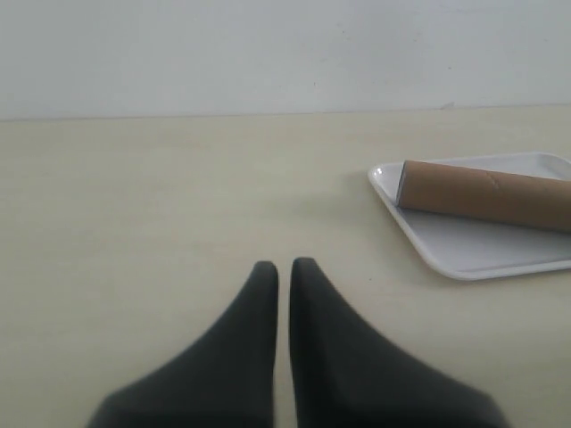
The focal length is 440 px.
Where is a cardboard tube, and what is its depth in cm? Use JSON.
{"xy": [528, 201], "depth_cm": 41.3}
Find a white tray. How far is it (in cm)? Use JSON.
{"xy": [465, 249], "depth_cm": 40.7}
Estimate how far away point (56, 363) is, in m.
0.302
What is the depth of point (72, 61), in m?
0.607
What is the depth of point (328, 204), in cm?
46.9
